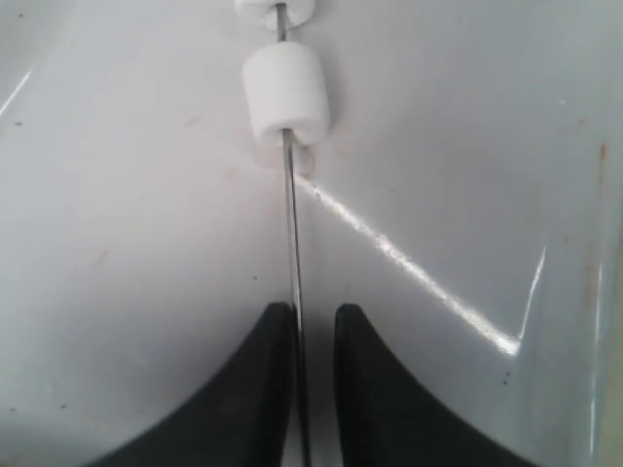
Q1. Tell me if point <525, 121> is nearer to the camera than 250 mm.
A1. yes

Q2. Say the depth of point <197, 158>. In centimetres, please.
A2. It's about 12.5 cm away.

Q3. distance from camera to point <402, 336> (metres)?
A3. About 0.123 m from the camera.

